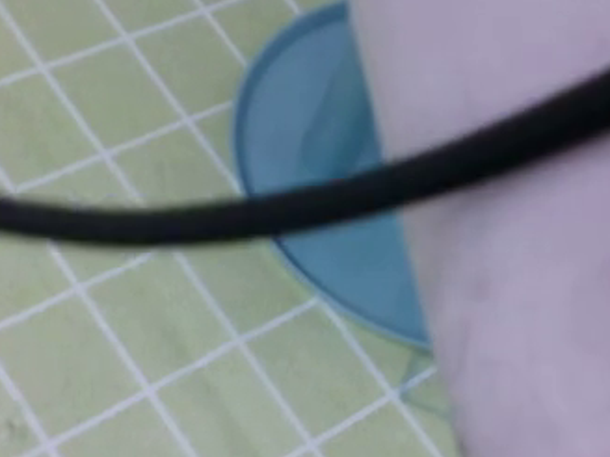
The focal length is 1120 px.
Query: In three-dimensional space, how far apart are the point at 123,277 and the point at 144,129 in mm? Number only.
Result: 75
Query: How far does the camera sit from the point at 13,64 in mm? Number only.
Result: 485
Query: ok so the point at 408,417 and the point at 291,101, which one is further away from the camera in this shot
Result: point at 291,101
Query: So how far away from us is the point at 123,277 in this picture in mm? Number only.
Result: 439
